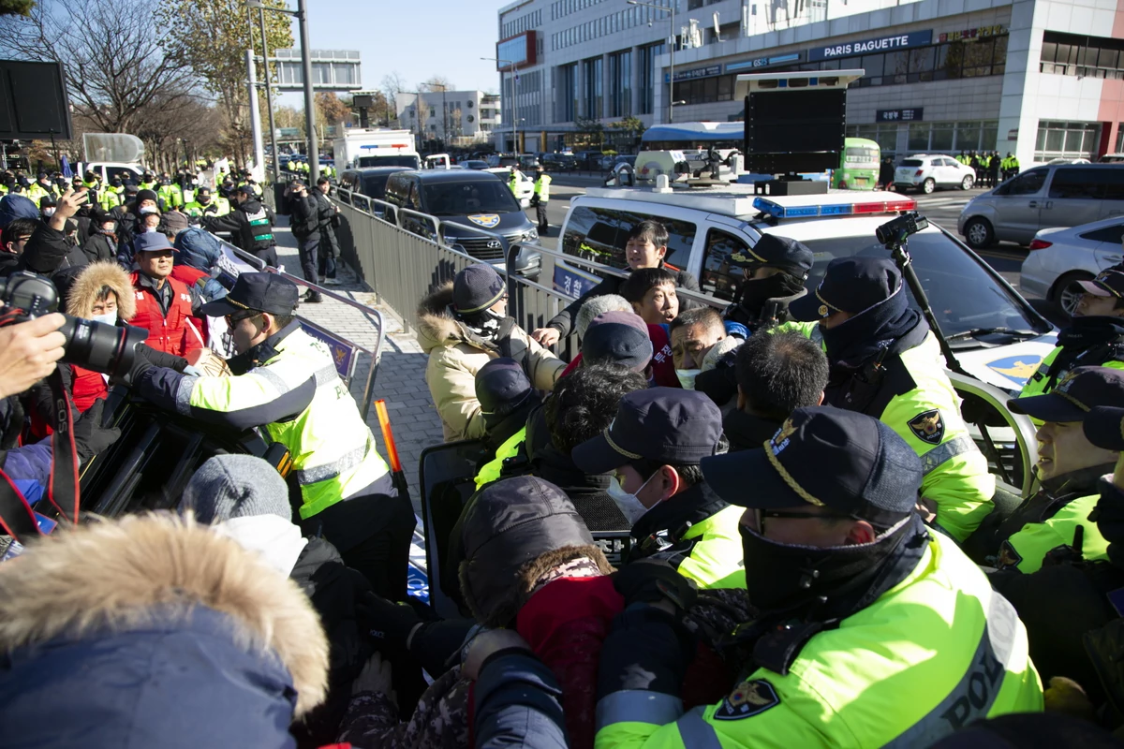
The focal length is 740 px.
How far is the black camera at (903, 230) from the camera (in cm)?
404.3
